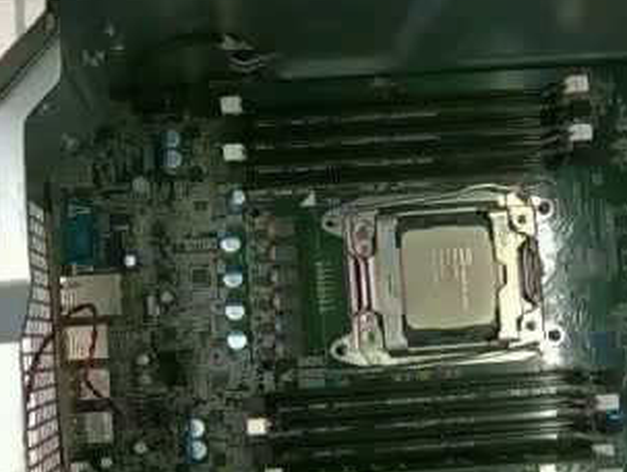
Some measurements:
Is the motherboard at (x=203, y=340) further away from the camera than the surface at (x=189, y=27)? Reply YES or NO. YES
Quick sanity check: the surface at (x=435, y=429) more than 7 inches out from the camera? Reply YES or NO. YES
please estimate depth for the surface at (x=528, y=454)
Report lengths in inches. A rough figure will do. Roughly 14 inches
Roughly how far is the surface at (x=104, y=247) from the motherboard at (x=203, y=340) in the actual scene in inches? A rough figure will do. Roughly 2 inches
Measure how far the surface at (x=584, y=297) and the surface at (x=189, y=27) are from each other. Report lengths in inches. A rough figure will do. Roughly 8 inches
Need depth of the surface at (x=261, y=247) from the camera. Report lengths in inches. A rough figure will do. Roughly 14 inches
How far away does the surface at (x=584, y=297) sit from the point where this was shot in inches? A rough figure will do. Roughly 15 inches
